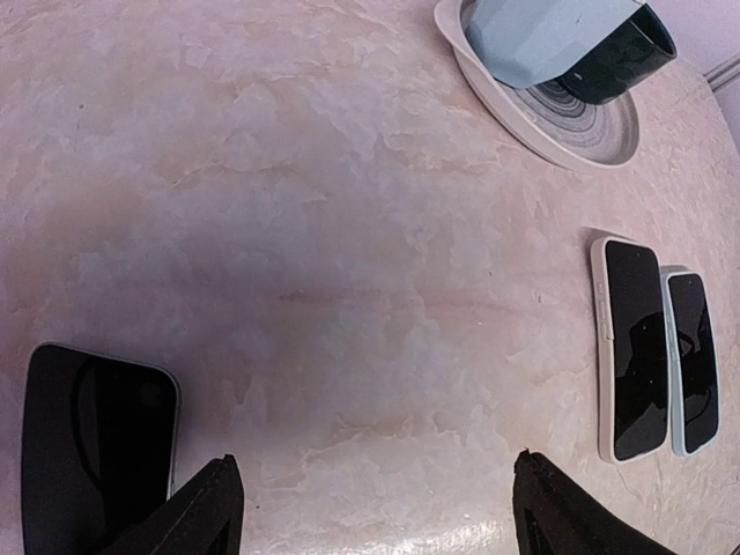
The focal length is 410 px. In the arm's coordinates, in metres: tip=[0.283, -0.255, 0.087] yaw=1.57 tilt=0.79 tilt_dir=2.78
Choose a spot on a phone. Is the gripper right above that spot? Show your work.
Phone: at (628, 297)
Spot straight below the gripper: (313, 442)
Offset right in the picture ≈ 0.203 m
Offset up in the picture ≈ 0.072 m
Picture right, in the arm's axes = (cos(yaw), sin(yaw)) = (cos(1.57), sin(1.57)) = (0.001, 1.000)
Picture up, in the arm's axes = (-sin(yaw), cos(yaw)) = (-1.000, 0.001)
Move = offset right × picture right + offset up × picture up = 0.203 × (0.001, 1.000) + 0.072 × (-1.000, 0.001) = (-0.072, 0.203) m
New position = tip + move = (0.283, -0.255) + (-0.072, 0.203) = (0.211, -0.052) m
Length of the move = √((-0.072)² + 0.203²) = 0.215 m
Lined up (within 0.02 m)? 0.215 ≥ 0.02, so no
